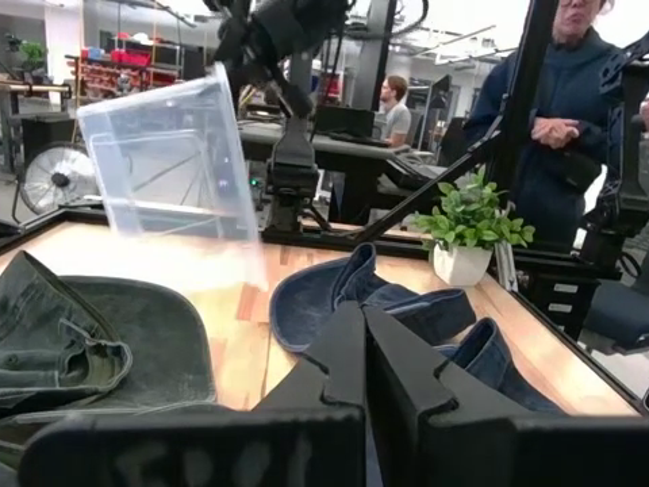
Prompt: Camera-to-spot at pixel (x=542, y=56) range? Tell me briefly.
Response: It's about 726 millimeters away.

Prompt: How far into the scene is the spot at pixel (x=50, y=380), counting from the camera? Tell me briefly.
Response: 371 millimeters, roughly.

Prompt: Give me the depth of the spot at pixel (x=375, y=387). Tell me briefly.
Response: Its depth is about 86 millimeters.

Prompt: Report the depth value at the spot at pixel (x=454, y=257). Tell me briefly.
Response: 726 millimeters, roughly.

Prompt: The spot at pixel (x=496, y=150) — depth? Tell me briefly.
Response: Looks like 816 millimeters.

